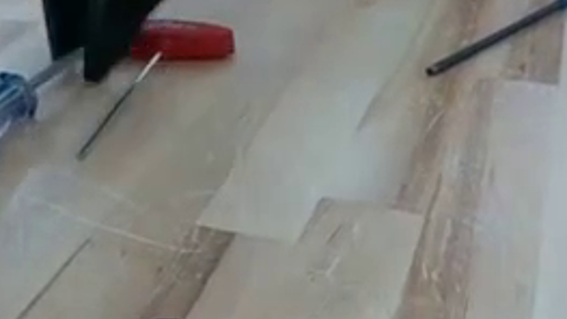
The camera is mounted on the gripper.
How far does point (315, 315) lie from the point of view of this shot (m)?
0.238 metres
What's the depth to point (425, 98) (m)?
0.359 metres
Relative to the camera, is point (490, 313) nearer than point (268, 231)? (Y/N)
Y
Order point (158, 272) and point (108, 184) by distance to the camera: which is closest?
Point (158, 272)
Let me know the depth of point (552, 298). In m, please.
0.239 metres
